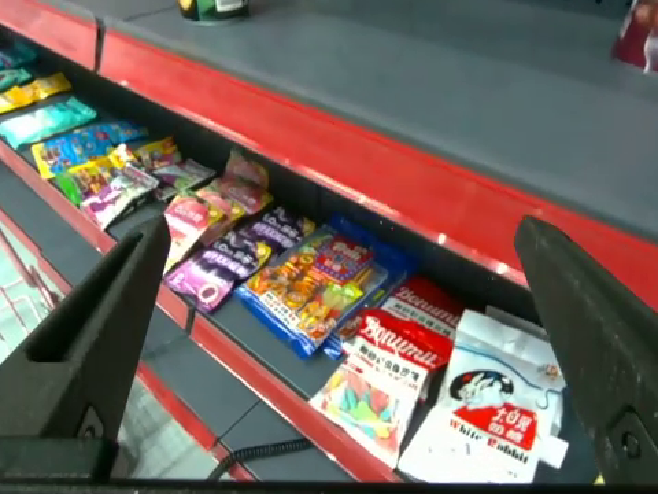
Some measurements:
How far is the shelf @ (417, 83) to the spot at (7, 331)? Give it in mm. Leave out the unit. 1372
Is the gap between the camera and the shelf @ (417, 83) smaller than 700 mm? yep
Based on this photo, what's the distance between the spot at (465, 151) and the spot at (646, 261)? Give it in mm. Leave out the unit. 90
How far into the scene is the spot at (7, 331), counting from the camera? Give it in mm. Leave out the unit. 1217
The spot at (646, 261) further away than the spot at (465, 151)? nope
